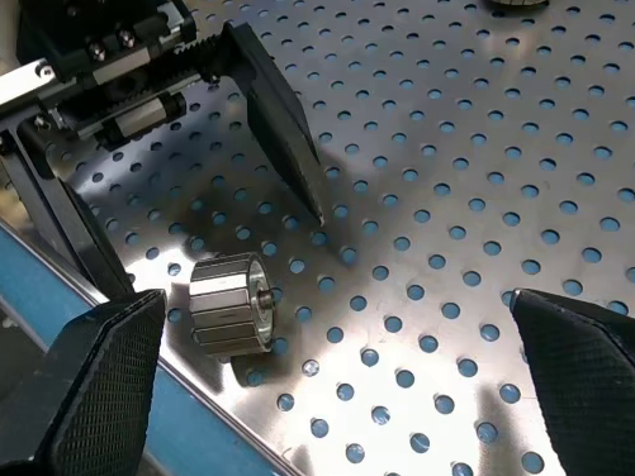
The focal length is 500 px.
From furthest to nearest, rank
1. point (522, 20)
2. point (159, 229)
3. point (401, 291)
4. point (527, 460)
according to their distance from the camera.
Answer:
1. point (522, 20)
2. point (159, 229)
3. point (401, 291)
4. point (527, 460)

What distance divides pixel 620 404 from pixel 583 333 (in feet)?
0.042

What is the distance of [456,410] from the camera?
0.157 meters

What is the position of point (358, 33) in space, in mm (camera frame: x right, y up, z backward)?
(21, 107, -266)

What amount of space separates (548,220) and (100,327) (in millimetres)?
167

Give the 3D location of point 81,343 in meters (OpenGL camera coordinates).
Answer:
(-0.035, -0.016, -0.071)

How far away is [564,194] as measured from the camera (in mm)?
195

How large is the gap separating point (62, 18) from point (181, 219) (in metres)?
0.092

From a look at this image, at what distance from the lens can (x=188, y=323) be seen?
0.611 ft

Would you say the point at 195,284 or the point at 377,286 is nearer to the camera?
the point at 195,284

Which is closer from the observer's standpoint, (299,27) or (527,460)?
(527,460)

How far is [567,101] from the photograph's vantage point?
0.219 metres

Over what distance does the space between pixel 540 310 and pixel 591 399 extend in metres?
0.020

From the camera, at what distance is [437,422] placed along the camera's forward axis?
0.156 metres

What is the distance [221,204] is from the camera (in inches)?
8.54

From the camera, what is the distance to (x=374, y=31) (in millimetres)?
265

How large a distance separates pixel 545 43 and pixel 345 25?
0.099 m

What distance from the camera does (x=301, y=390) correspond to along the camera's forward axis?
16.7 cm

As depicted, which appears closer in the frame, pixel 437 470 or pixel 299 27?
pixel 437 470

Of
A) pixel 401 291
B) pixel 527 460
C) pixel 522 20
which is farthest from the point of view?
pixel 522 20

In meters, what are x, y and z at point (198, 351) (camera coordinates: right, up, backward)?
(-0.044, -0.042, -0.179)

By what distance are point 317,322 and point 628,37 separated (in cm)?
19.0

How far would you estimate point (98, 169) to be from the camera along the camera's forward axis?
0.794 ft
